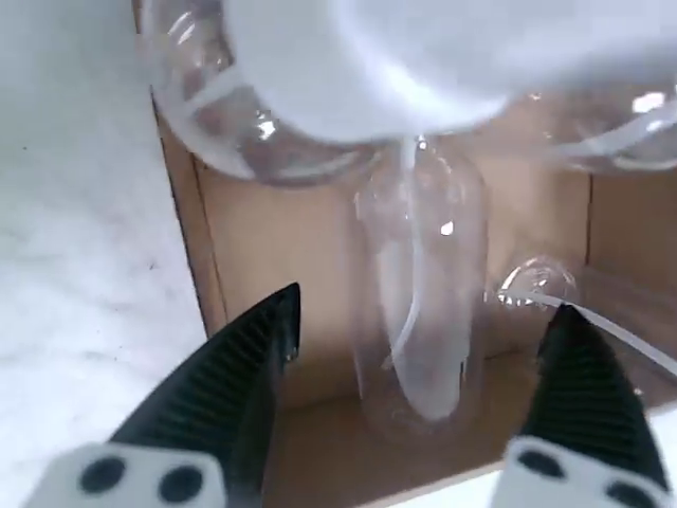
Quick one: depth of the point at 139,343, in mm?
162 mm
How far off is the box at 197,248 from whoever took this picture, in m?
0.16 m
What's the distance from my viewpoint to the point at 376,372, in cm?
19 cm
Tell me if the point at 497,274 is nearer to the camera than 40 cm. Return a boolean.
true
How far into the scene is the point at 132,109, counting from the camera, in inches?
6 in
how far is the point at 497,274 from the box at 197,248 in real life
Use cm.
12 cm
